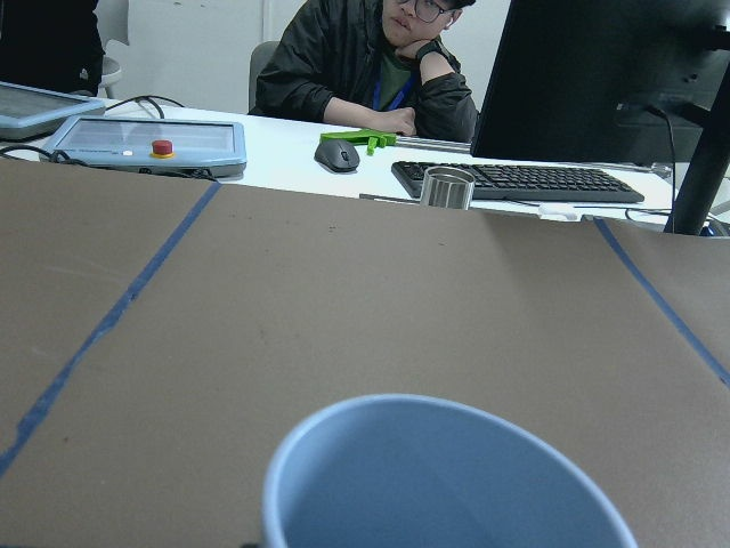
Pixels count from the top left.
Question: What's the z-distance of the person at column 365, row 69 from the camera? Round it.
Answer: About 126 cm

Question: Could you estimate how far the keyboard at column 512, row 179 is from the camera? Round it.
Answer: About 93 cm

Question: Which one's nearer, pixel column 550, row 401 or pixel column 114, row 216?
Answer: Pixel column 550, row 401

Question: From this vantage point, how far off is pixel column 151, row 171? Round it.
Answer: About 78 cm

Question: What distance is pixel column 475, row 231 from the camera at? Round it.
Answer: About 52 cm

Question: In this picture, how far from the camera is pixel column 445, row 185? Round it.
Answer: About 58 cm

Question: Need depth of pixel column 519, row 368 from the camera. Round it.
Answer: About 34 cm

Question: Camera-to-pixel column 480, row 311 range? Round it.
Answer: About 39 cm

